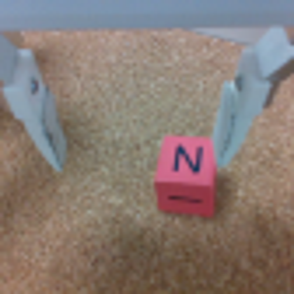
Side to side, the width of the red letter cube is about 34 mm.
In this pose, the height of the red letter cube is 33 mm.
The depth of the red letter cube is 210 mm.
